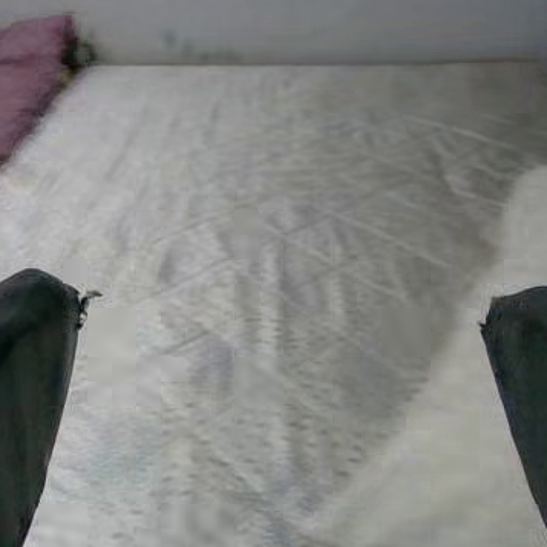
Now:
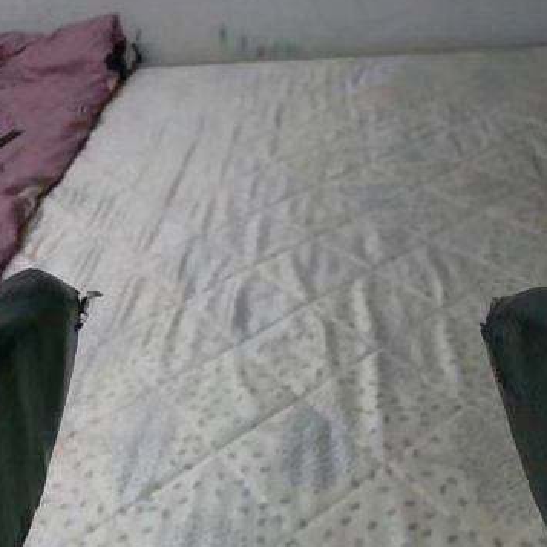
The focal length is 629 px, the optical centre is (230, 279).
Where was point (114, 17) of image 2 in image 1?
[68, 17]
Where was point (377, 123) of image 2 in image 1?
[302, 121]
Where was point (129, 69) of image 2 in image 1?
[81, 65]
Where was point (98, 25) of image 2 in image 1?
[53, 23]
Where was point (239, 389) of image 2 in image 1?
[159, 325]
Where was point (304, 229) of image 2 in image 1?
[227, 203]
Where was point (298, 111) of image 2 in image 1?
[232, 107]
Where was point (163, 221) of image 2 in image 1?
[102, 194]
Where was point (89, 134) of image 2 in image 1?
[39, 119]
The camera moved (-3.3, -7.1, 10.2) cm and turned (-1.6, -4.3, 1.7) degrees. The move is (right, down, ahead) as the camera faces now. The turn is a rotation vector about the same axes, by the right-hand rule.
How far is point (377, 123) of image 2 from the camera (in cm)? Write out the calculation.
Match in image 1: (302, 121)
Lens distortion: small
With the camera's turn undone = (302, 121) rotated by (1.6, 4.3, -1.7) degrees = (346, 97)
Shift in x = 346 - 377 = -31 px
Pixels from centre = 346 - 230 = 116 px
Depth = (focal length * move right - pixels from centre * move ahead) / shift = (629 * (-3.3) - 116 * 10.2) / (-31) = (-2075.7 - 1183.2) / (-31) = -3258.9 / (-31) = 105.1 cm
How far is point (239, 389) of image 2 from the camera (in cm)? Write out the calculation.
Match in image 1: (159, 325)
Lens distortion: small
With the camera's turn undone = (159, 325) rotated by (1.6, 4.3, -1.7) degrees = (208, 309)
Shift in y = 309 - 389 = -80 px
Pixels from centre = 309 - 279 = 30 px
Depth = (focal length * move down - pixels from centre * move ahead) / shift = (629 * (-7.1) - 30 * 10.2) / (-80) = (-4465.9 - 306) / (-80) = -4771.9 / (-80) = 59.6 cm
